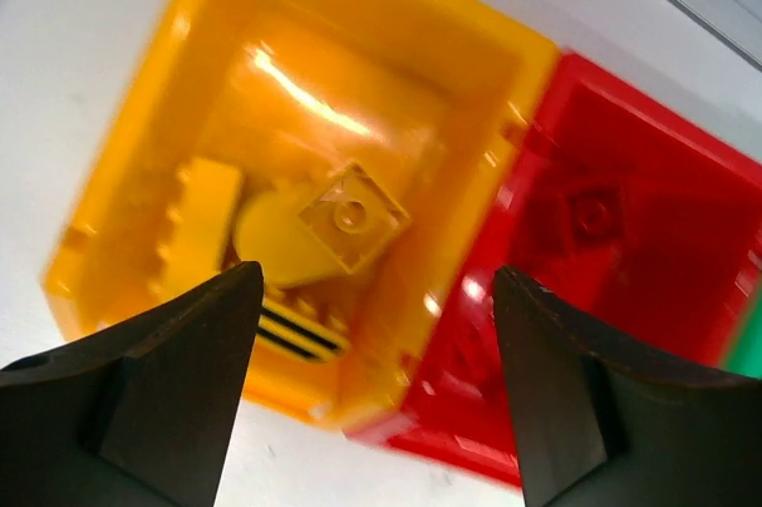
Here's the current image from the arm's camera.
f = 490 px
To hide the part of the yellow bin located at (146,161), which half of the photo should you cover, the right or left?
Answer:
left
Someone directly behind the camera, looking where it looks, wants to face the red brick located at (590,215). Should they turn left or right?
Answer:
right
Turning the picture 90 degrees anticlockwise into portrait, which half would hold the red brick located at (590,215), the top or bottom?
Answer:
top
